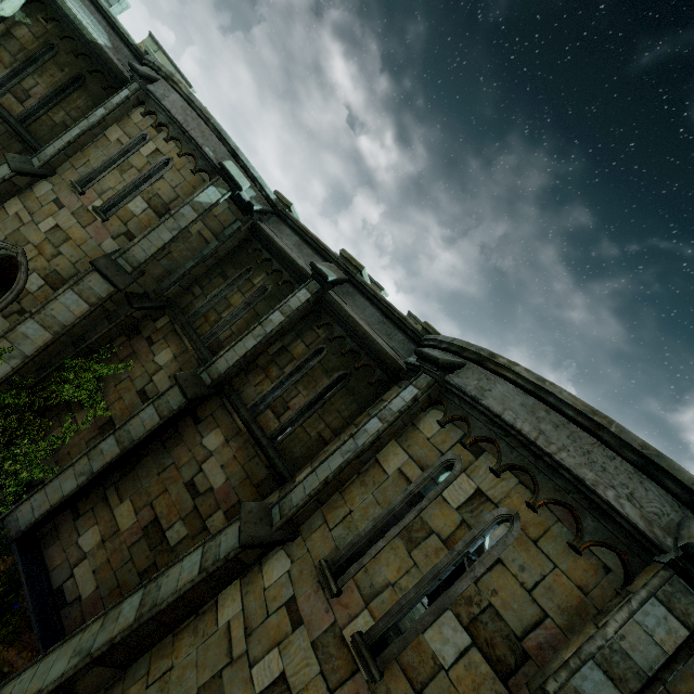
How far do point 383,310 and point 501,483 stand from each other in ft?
16.6

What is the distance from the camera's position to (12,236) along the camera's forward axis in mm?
9578

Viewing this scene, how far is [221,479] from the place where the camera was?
821 cm

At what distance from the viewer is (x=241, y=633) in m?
5.10

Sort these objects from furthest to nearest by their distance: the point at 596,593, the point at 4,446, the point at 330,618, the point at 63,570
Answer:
1. the point at 4,446
2. the point at 63,570
3. the point at 330,618
4. the point at 596,593

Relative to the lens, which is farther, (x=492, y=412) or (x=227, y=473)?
(x=227, y=473)

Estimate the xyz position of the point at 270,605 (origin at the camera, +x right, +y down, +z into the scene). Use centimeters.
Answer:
(-114, 387, 520)

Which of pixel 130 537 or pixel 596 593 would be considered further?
pixel 130 537

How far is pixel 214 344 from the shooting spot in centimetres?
985

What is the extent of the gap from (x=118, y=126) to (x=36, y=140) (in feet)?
10.7

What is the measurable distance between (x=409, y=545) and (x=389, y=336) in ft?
15.9

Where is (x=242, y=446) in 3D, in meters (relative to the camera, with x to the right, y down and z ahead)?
(-2.56, 2.42, 8.48)

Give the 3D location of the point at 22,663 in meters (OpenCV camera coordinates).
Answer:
(-6.24, 6.08, 6.67)

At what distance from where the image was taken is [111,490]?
8516 millimetres

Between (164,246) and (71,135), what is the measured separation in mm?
4278

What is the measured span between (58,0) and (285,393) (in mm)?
13644

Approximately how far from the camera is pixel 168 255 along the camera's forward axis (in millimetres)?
10383

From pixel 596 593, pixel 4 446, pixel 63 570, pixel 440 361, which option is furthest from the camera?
pixel 4 446

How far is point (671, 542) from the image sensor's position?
3680mm

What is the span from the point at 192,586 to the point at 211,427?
3.84 meters

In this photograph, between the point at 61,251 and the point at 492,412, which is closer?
the point at 492,412

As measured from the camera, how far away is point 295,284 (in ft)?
32.4

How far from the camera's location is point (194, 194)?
32.6 feet
